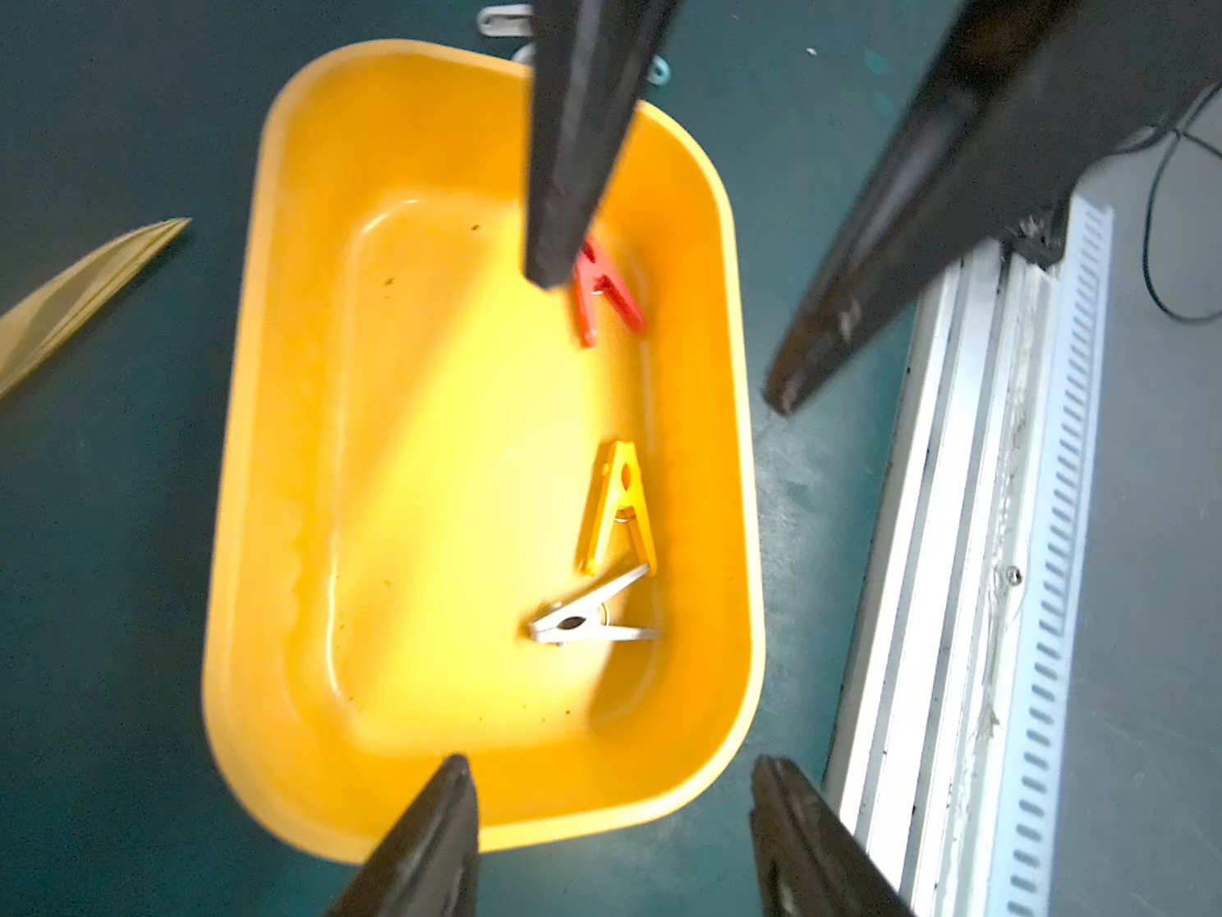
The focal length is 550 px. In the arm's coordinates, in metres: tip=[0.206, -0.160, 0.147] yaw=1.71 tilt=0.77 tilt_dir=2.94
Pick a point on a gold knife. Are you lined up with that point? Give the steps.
Gold knife: pixel (15, 334)
Where the gripper would land if lowered vertically: (521, 701)
Gap right in the picture ≈ -0.181 m
Gap up in the picture ≈ 0.120 m
Picture right, in the arm's axes = (cos(yaw), sin(yaw)) = (cos(1.71), sin(1.71)) = (-0.139, 0.990)
Picture up, in the arm's axes = (-sin(yaw), cos(yaw)) = (-0.990, -0.139)
Move = gap right × picture right + gap up × picture up = -0.181 × (-0.139, 0.990) + 0.120 × (-0.990, -0.139) = (-0.094, -0.196) m
Target = tip + move = (0.206, -0.160) + (-0.094, -0.196) = (0.112, -0.356) m
Distance to move = √((-0.094)² + (-0.196)²) = 0.217 m
Lined up (within 0.02 m)? 0.217 ≥ 0.02, so no
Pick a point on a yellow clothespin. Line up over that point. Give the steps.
Yellow clothespin: pixel (617, 498)
Where the gripper would land if lowered vertically: (521, 701)
Gap right in the picture ≈ 0.037 m
Gap up in the picture ≈ 0.078 m
Picture right, in the arm's axes = (cos(yaw), sin(yaw)) = (cos(1.71), sin(1.71)) = (-0.139, 0.990)
Picture up, in the arm's axes = (-sin(yaw), cos(yaw)) = (-0.990, -0.139)
Move = gap right × picture right + gap up × picture up = 0.037 × (-0.139, 0.990) + 0.078 × (-0.990, -0.139) = (-0.082, 0.026) m
Target = tip + move = (0.206, -0.160) + (-0.082, 0.026) = (0.124, -0.134) m
Distance to move = √((-0.082)² + 0.026²) = 0.086 m
Lined up to begin with (within 0.02 m)? 0.086 ≥ 0.02, so no
